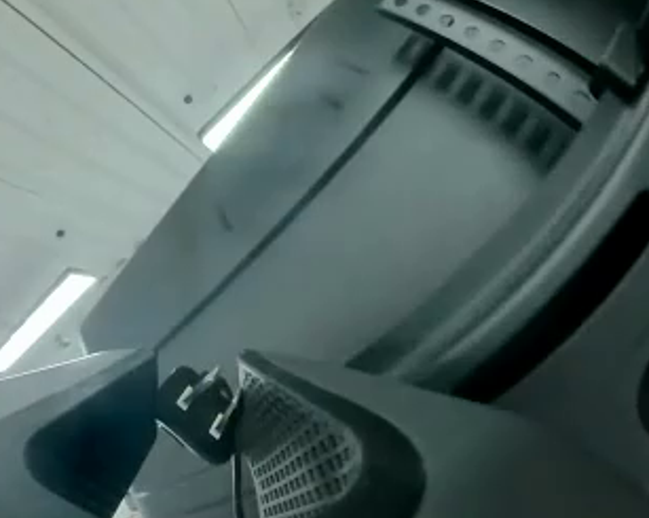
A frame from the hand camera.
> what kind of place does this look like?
it looks like an indoor space with a pale ceiling and bright strip lights.
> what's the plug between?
it's between the two gripper fingers.
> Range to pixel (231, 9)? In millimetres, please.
~1259 mm
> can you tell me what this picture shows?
a tilted, dim view of two gripper fingers holding a black two-prong plug, with a big grey curved machine-like surface behind and lit ceiling panels at the upper left.
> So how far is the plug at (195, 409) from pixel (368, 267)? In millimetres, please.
~129 mm
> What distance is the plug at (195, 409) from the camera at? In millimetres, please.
~105 mm
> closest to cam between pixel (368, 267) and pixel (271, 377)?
pixel (271, 377)
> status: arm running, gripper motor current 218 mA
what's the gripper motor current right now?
the gripper motor current is 218 mA.
